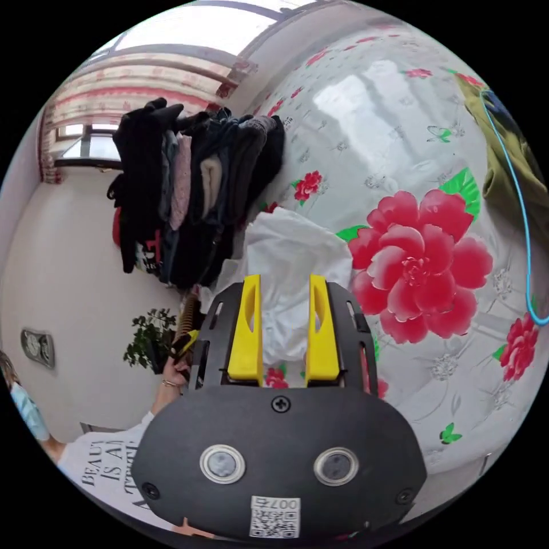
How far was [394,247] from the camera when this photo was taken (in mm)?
171

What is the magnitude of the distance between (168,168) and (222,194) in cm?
19.2

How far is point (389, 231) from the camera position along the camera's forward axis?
178 millimetres

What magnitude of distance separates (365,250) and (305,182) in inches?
8.74

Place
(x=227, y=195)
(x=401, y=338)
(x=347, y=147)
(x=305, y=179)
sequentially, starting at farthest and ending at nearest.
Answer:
(x=227, y=195) > (x=305, y=179) > (x=347, y=147) > (x=401, y=338)

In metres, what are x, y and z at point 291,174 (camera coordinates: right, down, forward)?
(0.040, -0.273, 0.368)

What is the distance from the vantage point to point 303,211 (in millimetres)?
316

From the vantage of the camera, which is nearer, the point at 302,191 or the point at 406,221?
the point at 406,221

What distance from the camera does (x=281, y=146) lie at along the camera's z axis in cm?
40.2

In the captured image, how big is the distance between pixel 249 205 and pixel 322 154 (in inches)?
11.81

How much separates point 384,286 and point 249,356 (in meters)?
0.19

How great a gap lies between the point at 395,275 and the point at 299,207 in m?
0.24

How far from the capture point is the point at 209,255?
1.989ft

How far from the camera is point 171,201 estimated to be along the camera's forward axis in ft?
1.26

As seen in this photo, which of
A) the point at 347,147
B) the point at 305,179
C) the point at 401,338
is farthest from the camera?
the point at 305,179

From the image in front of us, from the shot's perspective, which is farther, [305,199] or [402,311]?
[305,199]

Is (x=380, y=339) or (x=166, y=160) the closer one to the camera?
(x=380, y=339)

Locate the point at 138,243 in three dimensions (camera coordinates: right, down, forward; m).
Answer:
(-0.481, -0.121, 0.424)

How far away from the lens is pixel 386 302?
0.567 ft

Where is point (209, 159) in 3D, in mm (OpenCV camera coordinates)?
(-178, -317, 335)

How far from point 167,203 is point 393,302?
23.41 inches

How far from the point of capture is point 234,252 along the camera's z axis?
56.5 cm

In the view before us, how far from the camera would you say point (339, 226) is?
244 millimetres
